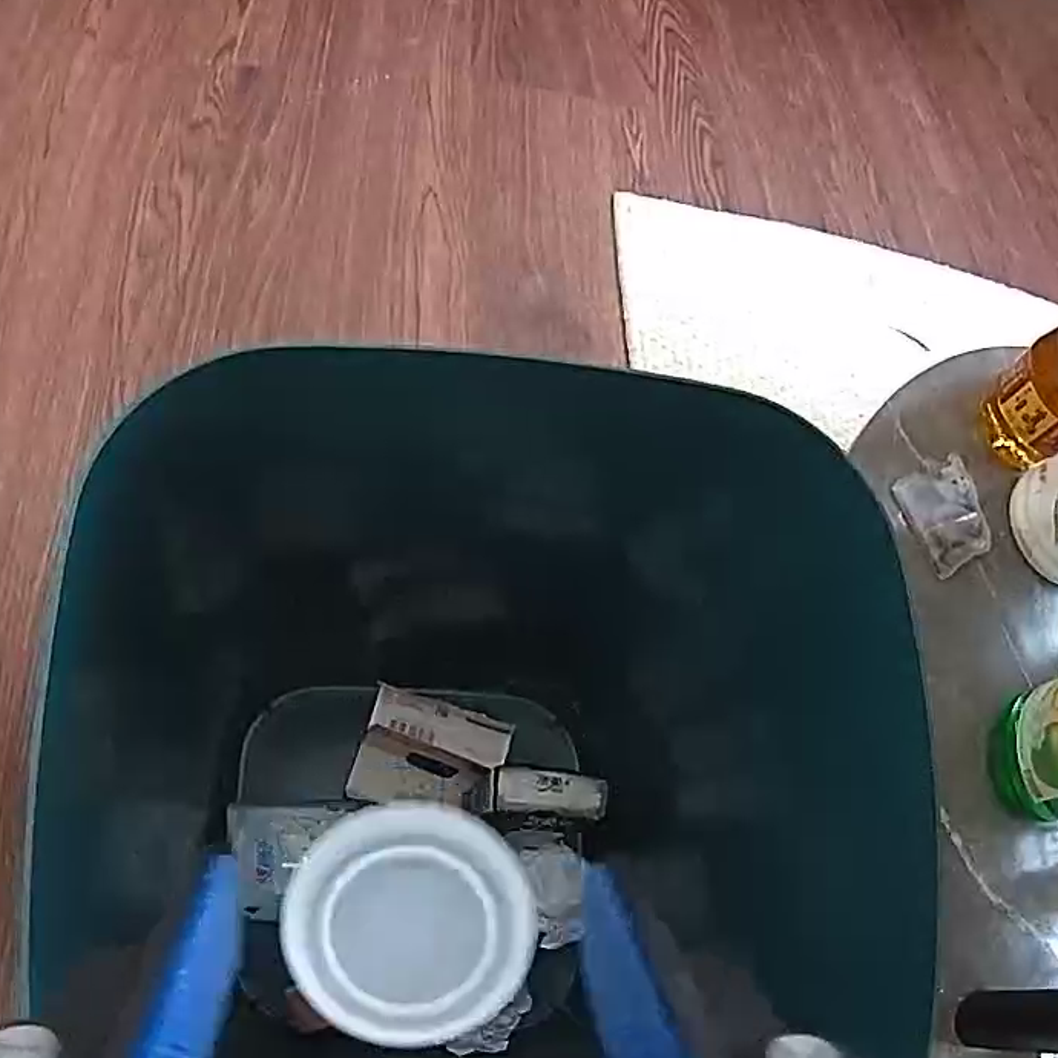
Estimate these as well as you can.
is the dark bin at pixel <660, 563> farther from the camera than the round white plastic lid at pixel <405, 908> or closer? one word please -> Farther
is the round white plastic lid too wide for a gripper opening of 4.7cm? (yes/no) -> No
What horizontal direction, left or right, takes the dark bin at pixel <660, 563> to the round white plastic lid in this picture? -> Left
